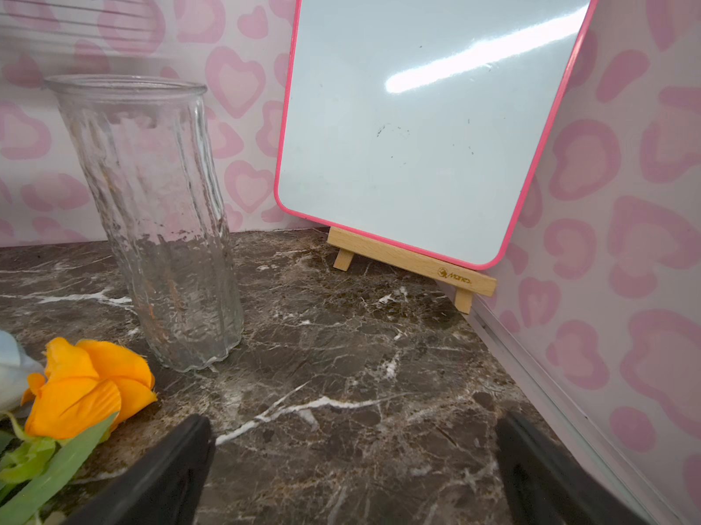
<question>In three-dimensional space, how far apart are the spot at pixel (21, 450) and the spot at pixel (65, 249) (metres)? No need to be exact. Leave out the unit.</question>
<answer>0.30</answer>
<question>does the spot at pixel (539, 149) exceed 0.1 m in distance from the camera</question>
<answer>yes</answer>
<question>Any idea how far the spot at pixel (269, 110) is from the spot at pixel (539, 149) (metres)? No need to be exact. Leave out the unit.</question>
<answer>0.35</answer>
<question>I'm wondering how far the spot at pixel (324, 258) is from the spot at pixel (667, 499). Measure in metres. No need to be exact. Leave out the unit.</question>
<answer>0.39</answer>
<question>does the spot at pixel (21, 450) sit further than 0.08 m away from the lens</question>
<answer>yes</answer>
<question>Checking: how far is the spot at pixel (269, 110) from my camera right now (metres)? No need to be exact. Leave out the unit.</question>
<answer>0.42</answer>
